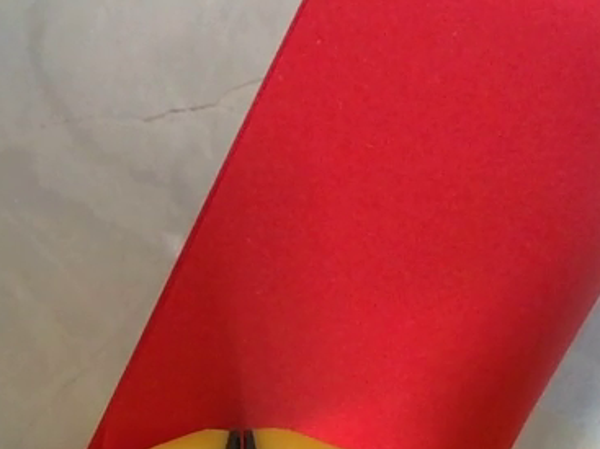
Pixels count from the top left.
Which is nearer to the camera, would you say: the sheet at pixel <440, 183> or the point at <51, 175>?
point at <51, 175>

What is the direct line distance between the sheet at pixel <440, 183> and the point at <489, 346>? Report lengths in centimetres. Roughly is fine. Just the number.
4

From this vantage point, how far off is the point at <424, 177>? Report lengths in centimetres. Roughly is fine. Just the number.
10

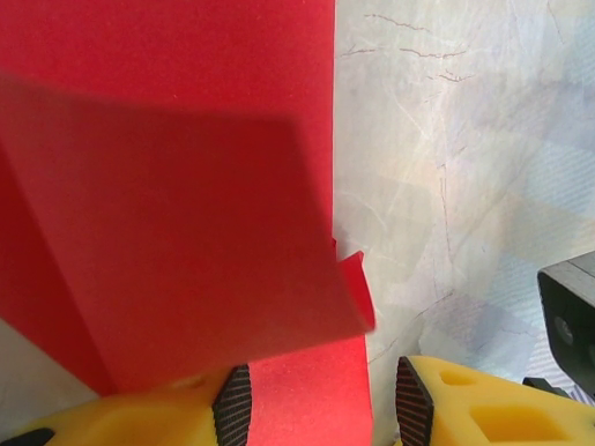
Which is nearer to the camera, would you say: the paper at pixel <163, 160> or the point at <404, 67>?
paper at pixel <163, 160>

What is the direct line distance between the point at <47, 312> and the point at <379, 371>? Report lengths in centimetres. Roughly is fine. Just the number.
11

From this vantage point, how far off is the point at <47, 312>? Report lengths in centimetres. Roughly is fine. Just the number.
6

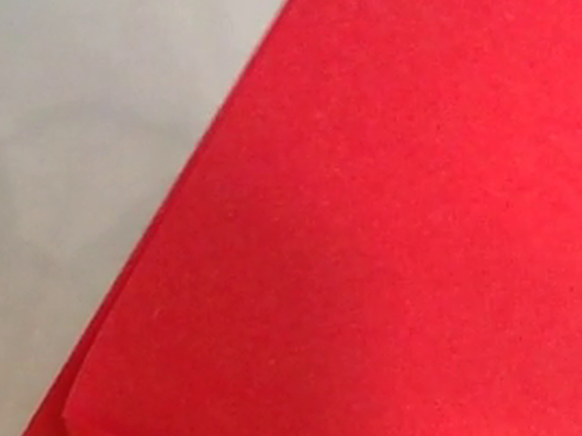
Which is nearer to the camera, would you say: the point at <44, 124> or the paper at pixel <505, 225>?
point at <44, 124>

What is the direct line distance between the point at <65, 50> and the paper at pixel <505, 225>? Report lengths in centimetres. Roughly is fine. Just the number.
5

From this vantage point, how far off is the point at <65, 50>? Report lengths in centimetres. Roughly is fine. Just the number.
6

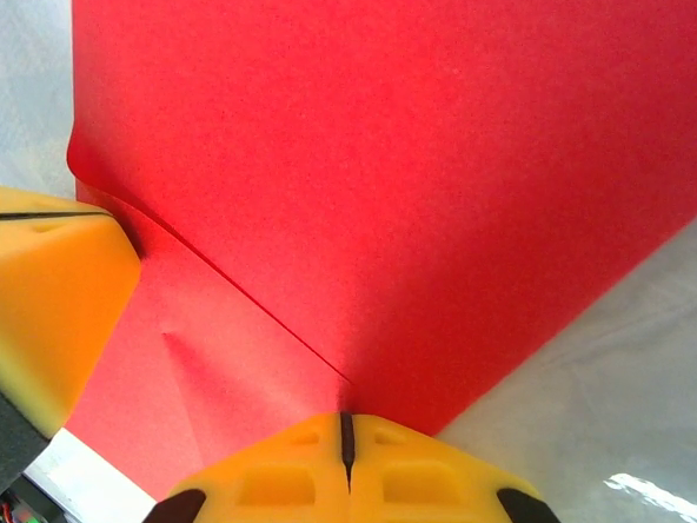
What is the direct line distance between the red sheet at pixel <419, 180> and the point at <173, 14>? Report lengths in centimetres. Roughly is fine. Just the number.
5

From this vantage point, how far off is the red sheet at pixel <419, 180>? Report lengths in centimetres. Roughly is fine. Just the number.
6

